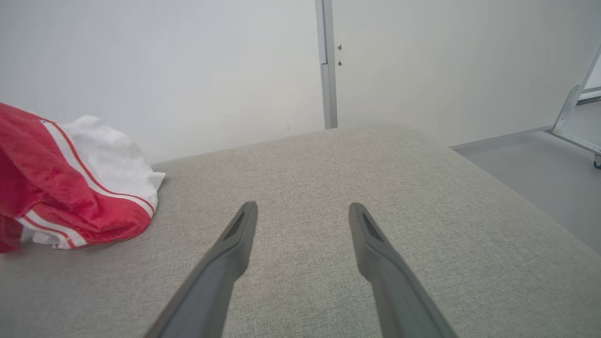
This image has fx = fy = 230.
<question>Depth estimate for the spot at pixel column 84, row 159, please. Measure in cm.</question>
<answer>Approx. 25.8 cm</answer>
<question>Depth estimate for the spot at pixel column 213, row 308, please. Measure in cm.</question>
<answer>Approx. 6.8 cm</answer>
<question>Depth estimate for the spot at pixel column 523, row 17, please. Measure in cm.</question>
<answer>Approx. 70.8 cm</answer>
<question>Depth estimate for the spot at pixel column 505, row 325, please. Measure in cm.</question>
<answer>Approx. 15.7 cm</answer>
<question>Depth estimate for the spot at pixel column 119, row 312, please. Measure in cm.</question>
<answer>Approx. 19.2 cm</answer>
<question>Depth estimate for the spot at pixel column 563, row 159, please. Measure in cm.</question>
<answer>Approx. 88.6 cm</answer>
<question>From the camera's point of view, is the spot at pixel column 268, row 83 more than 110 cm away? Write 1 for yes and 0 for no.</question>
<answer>0</answer>
